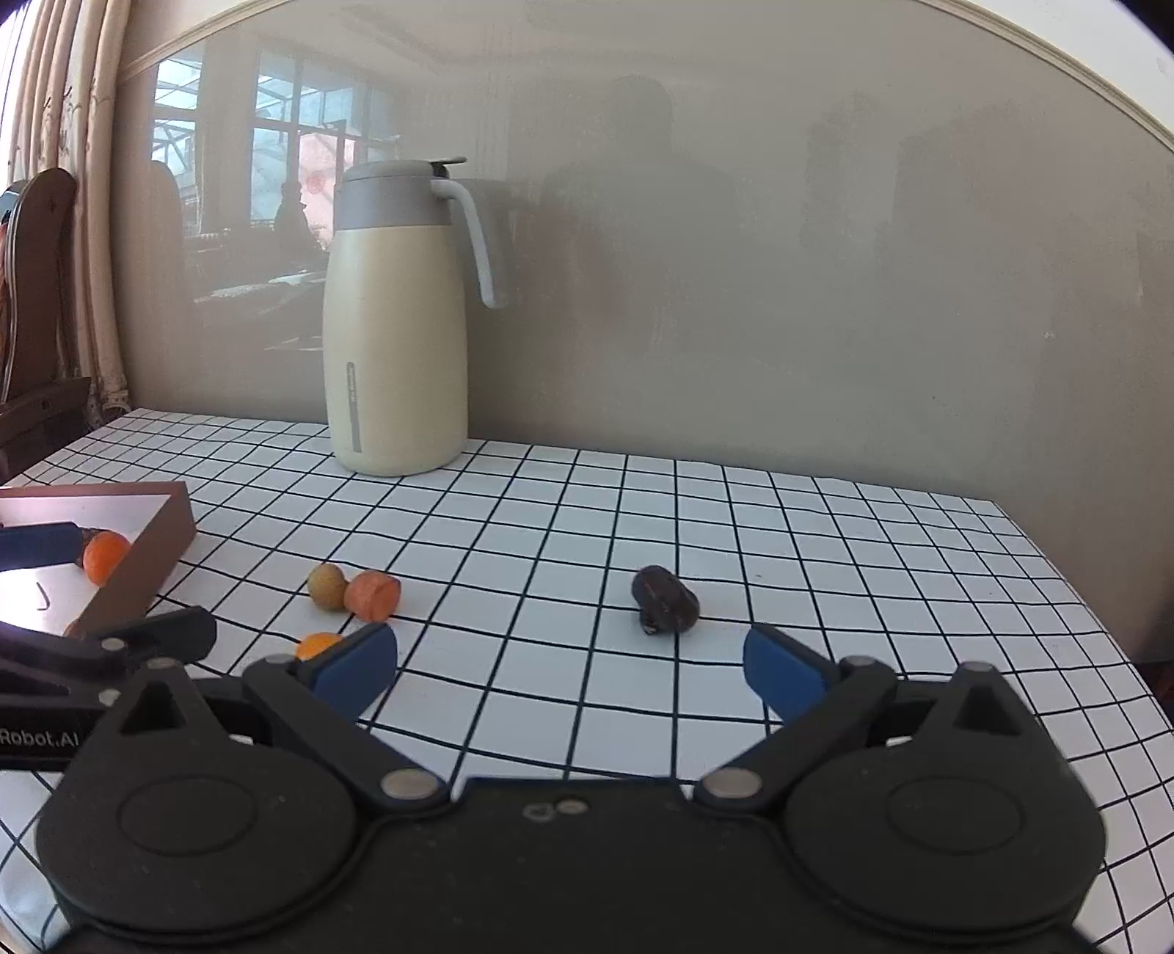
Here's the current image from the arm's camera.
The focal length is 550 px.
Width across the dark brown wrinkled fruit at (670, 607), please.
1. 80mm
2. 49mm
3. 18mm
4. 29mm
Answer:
4
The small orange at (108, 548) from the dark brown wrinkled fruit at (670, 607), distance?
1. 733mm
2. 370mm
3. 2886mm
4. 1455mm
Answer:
2
